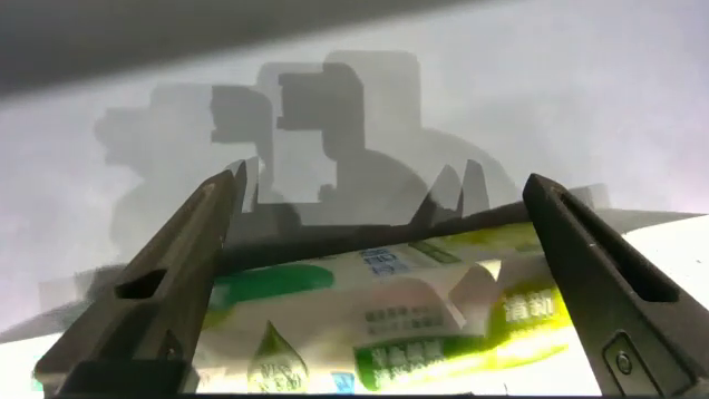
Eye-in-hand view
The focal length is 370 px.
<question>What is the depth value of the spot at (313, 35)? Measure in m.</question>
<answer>0.167 m</answer>
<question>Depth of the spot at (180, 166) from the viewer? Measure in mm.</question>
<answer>158 mm</answer>
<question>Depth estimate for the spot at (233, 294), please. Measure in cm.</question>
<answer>11.8 cm</answer>
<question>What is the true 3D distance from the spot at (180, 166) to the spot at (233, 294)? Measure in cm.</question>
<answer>7.0 cm</answer>
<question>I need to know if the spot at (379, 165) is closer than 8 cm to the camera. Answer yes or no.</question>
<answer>No</answer>
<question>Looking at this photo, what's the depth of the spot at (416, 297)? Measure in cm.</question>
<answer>10.8 cm</answer>
